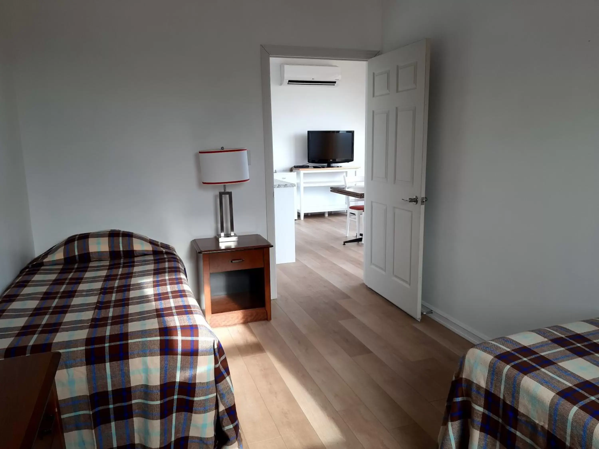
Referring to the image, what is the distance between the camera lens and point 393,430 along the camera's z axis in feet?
6.54

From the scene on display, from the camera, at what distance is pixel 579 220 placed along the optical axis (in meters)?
2.08

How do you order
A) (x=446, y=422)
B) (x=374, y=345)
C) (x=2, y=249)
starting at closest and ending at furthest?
(x=446, y=422)
(x=2, y=249)
(x=374, y=345)

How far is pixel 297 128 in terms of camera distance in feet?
23.5

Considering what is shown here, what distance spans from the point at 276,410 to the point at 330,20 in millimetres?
2846

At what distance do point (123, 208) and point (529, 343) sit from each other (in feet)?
8.77

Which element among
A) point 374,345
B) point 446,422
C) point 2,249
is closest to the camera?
point 446,422

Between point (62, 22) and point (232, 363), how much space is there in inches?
96.4

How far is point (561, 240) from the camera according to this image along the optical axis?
2.18 m

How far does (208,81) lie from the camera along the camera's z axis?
3225 millimetres

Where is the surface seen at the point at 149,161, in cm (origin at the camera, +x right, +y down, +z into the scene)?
(-108, -46, 318)

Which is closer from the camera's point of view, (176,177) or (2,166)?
(2,166)

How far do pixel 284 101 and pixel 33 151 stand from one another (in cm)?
460

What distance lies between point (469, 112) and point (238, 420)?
2190mm

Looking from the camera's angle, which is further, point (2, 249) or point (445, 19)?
point (445, 19)

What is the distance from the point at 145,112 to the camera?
3.12m

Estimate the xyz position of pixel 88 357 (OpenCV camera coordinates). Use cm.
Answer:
(-80, 50, 166)

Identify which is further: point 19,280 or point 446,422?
point 19,280

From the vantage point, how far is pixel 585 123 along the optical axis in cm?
201

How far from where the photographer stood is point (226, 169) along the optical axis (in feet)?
9.99

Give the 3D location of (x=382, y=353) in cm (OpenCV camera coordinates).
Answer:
(51, 79, 270)

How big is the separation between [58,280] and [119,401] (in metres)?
1.04

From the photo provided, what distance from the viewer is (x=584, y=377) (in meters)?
1.40
